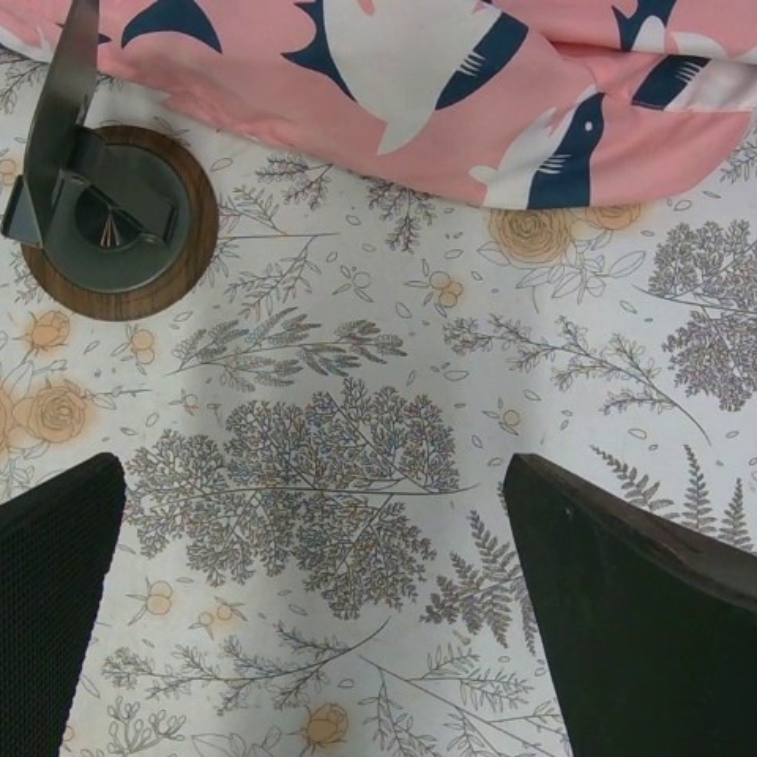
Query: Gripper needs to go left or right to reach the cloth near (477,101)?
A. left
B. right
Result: B.
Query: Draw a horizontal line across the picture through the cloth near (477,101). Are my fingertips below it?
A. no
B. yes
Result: B.
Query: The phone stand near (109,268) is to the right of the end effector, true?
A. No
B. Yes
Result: A.
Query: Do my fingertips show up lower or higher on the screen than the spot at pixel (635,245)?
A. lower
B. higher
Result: A.
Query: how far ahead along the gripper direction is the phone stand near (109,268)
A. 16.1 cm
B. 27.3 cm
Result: A.
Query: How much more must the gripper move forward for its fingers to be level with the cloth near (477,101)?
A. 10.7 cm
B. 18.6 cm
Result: B.
